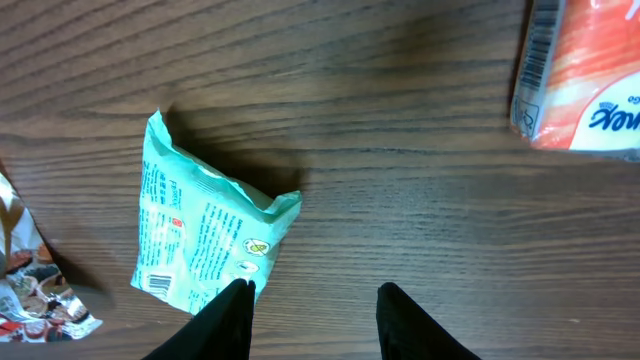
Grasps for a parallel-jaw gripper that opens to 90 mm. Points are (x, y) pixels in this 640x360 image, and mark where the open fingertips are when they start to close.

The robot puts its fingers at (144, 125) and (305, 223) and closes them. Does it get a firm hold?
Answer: Yes

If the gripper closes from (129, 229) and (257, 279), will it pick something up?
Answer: Yes

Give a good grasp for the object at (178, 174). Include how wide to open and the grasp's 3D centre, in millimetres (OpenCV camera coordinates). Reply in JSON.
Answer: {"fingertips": [[137, 230], [249, 276]], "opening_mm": 72, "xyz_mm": [-73, 44, 190]}

